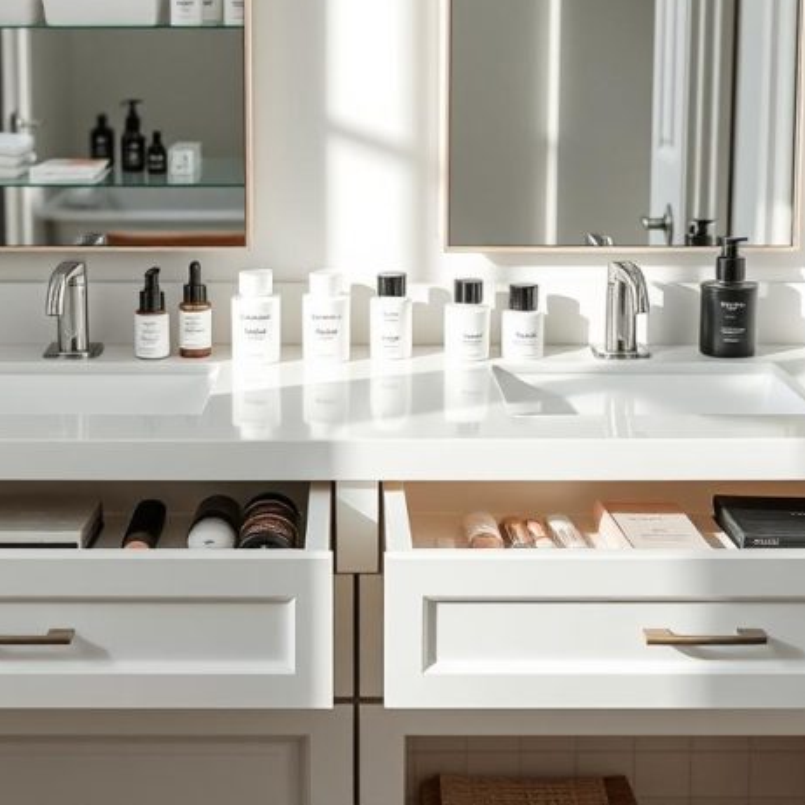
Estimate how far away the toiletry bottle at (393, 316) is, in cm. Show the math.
Edge pixels: (390, 271), (390, 361)
True span ≈ 12.6 cm
Span in the image = 361 - 271 = 90 px
Focal length ≈ 1720 px
Distance = focal length × true span / span in the image = 1720 × 12.6 / 90 = 240.8 cm
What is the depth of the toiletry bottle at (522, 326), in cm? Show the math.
Edge pixels: (523, 282), (522, 359)
True span ≈ 10.9 cm
Span in the image = √((523 - 522)² + (359 - 282)²) = 77 px
Distance = focal length × true span / span in the image = 1720 × 10.9 / 77 = 243.5 cm
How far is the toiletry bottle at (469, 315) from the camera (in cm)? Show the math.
Edge pixels: (468, 277), (466, 362)
True span ≈ 11.9 cm
Span in the image = √((468 - 466)² + (362 - 277)²) = 85 px
Distance = focal length × true span / span in the image = 1720 × 11.9 / 85 = 240.8 cm
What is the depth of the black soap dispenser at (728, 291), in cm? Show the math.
Edge pixels: (729, 237), (727, 359)
True span ≈ 17.3 cm
Span in the image = √((729 - 727)² + (359 - 237)²) = 122 px
Distance = focal length × true span / span in the image = 1720 × 17.3 / 122 = 243.9 cm
